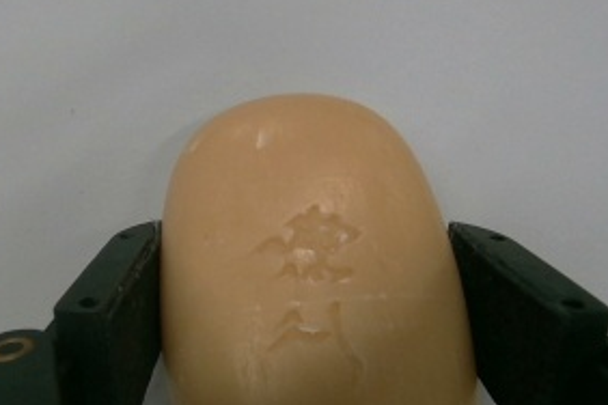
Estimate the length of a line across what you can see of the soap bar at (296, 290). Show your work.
Physical span ≈ 5.3 cm
Edges: (162, 290), (460, 290)
Span in pixels = 460 − 162 = 298 px
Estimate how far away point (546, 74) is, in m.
0.124
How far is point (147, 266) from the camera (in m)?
0.082
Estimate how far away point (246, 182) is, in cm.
8.4
